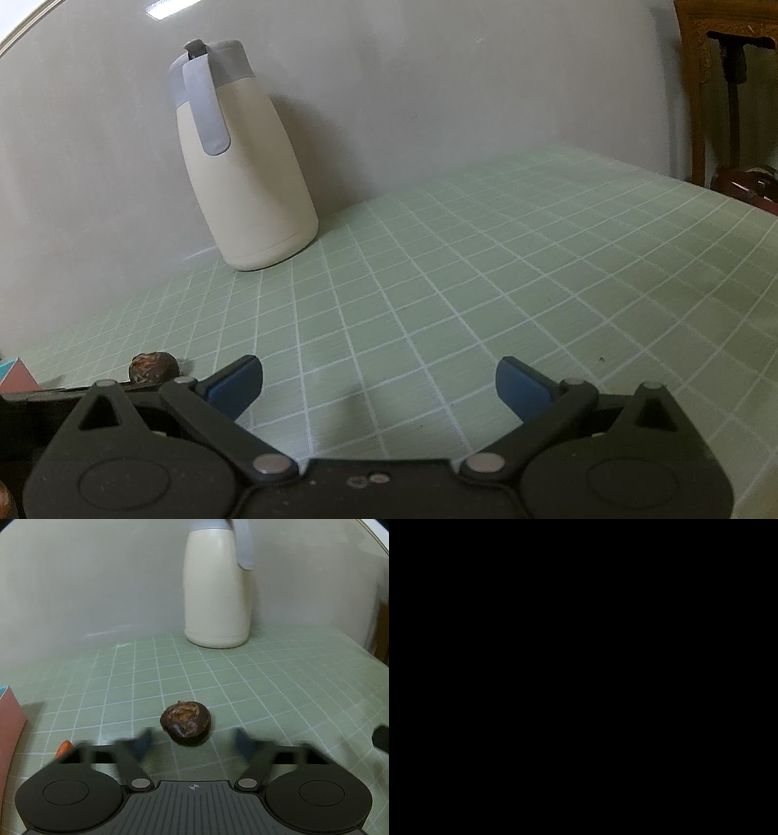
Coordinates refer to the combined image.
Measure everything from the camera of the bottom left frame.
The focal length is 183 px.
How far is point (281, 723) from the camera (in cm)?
18.0
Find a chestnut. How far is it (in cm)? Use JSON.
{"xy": [185, 724], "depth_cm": 14.4}
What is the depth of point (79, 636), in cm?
36.5
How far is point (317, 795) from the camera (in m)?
0.045
